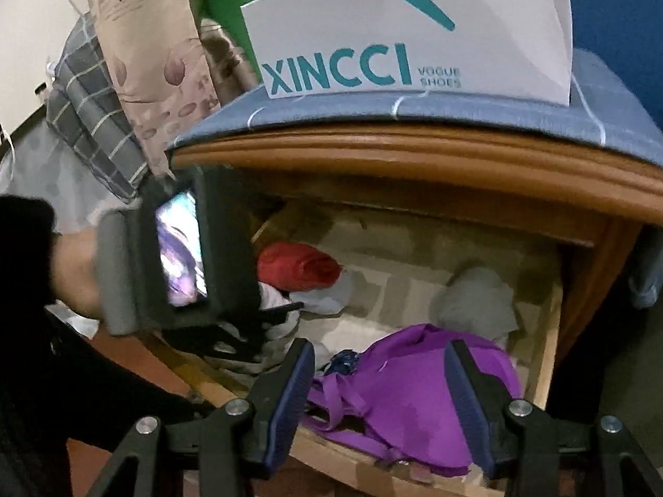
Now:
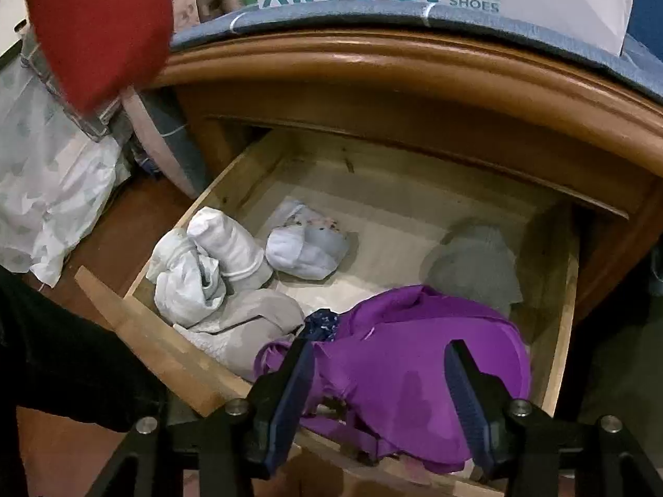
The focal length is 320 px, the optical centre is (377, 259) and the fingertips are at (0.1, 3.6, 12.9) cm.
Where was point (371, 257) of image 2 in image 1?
[385, 303]
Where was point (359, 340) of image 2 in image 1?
[374, 371]
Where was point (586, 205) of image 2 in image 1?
[559, 241]
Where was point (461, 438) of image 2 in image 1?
[463, 442]
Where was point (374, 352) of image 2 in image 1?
[388, 380]
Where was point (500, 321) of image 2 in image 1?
[493, 348]
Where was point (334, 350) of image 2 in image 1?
[353, 380]
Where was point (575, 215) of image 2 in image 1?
[560, 248]
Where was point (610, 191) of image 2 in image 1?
[575, 228]
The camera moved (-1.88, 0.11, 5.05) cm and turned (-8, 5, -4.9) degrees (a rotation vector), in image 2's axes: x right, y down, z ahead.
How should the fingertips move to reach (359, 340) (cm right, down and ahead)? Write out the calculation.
Same point in image 1: (374, 371)
Lens distortion: small
Corrected for the turn = (374, 371) rotated by (8, -5, 4.9) degrees = (339, 322)
Parallax in x = 339 - 359 = -20 px
Pixels from centre = 339 - 377 = -38 px
Depth = (focal length * move right - pixels from centre * move ahead) / parallax = (320 * (-1.88) - (-38) * 5.05) / (-20) = (-601.6 - (-191.9)) / (-20) = -409.7 / (-20) = 20.5 cm
Right of the camera = (x - centre x) * depth / focal length = (359 - 377) * 20.5 / 320 = -1.2 cm
Down from the camera = (y - centre y) * depth / focal length = (340 - 259) * 20.5 / 320 = 5.2 cm
From the fingertips = (right, down, depth) - fingertips = (-1.2, 5.2, 20.5) - (0.1, 3.6, 12.9) = (-1.3, 1.6, 7.6) cm
Between the fingers? no
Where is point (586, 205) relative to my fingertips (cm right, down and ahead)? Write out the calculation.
Same point in image 1: (559, 241)
Lens distortion: too large to triangulate
Estimated depth ~ 17.4 cm
Right of the camera ~ 13.6 cm
Down from the camera ~ -3.5 cm
From the fingertips = (right, down, depth) - fingertips = (13.6, -3.5, 17.4) - (0.1, 3.6, 12.9) = (13.5, -7.1, 4.5) cm
Between the fingers? no
